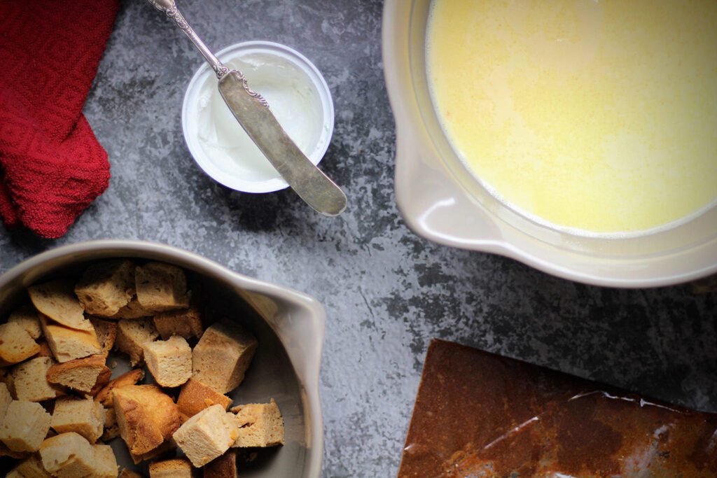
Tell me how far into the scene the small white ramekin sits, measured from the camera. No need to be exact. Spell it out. sixty-five centimetres
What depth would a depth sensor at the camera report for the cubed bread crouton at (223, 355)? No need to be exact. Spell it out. sixty-five centimetres
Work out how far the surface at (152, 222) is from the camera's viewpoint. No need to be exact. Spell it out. sixty-seven centimetres
